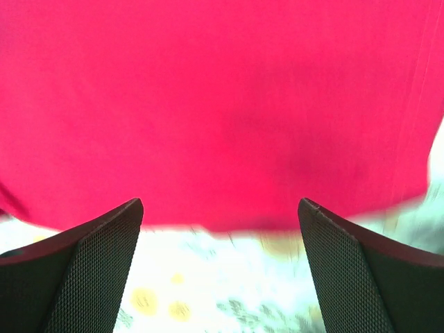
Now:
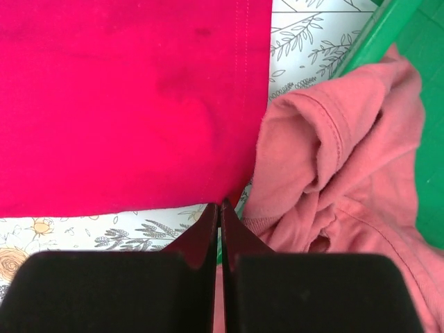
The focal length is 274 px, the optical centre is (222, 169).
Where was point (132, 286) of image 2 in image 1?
on the gripper
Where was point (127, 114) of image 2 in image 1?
[281, 217]
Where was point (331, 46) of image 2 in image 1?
out of view
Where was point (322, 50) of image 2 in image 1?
out of view
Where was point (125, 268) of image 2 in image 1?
on the gripper
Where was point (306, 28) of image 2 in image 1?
out of view
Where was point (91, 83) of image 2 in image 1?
[261, 189]
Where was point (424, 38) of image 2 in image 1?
out of view
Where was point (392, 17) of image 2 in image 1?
out of view
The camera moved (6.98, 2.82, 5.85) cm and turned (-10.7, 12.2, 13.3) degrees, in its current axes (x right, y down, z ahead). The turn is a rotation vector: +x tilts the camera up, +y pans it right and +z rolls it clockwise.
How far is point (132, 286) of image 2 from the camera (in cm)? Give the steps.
Same point in image 1: it moves with the camera, so can't triangulate
Depth ≈ 3.2 cm
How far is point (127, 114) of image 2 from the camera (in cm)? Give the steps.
Same point in image 1: (281, 217)
Lens distortion: small
With the camera's turn undone = (281, 217) rotated by (10.7, -12.2, -13.3) degrees = (225, 157)
Disparity in x = 225 − 127 = 98 px
Pixels from centre = 225 − 222 = 3 px
Depth = (focal length × move right − pixels from centre × move ahead) / disparity = (274 × 6.98 − 3 × 5.85) / 98 = (1912.52 − 17.55) / 98 = 1894.97 / 98 = 19.3 cm
